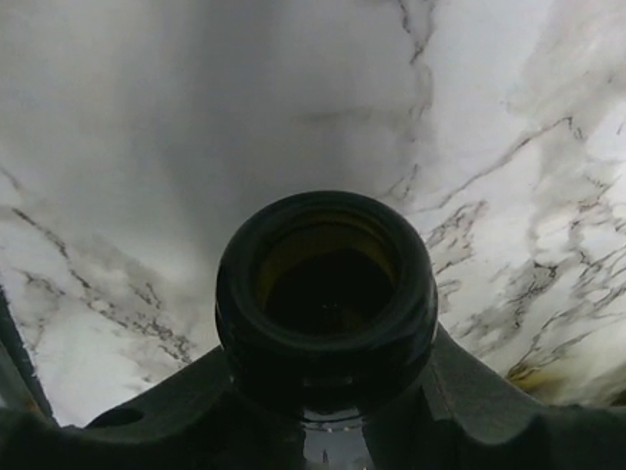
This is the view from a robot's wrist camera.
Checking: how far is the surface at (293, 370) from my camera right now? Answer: Roughly 8.5 cm.
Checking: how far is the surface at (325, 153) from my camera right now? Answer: Roughly 11.9 cm.
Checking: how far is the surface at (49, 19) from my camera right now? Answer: Roughly 9.0 cm.
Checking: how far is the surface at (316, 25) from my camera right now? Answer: Roughly 9.3 cm.
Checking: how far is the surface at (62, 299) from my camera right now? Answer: Roughly 16.2 cm.
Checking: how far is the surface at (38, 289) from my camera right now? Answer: Roughly 15.6 cm.
